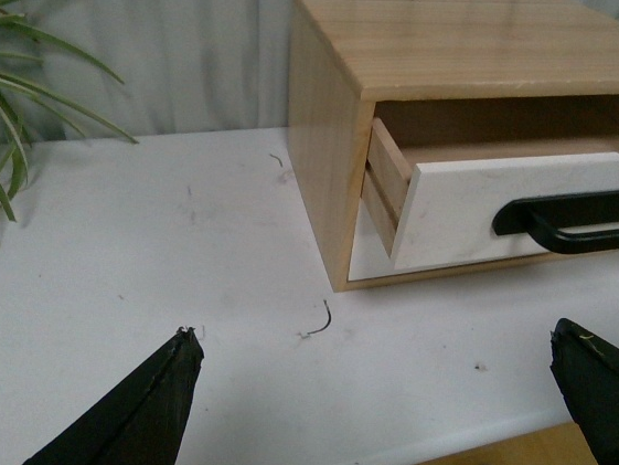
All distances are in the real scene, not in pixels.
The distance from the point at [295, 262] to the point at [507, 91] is 249mm.
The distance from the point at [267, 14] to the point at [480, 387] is 464mm.
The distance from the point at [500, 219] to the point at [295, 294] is 209mm.
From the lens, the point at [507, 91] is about 311mm away.
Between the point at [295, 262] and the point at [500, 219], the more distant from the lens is the point at [295, 262].
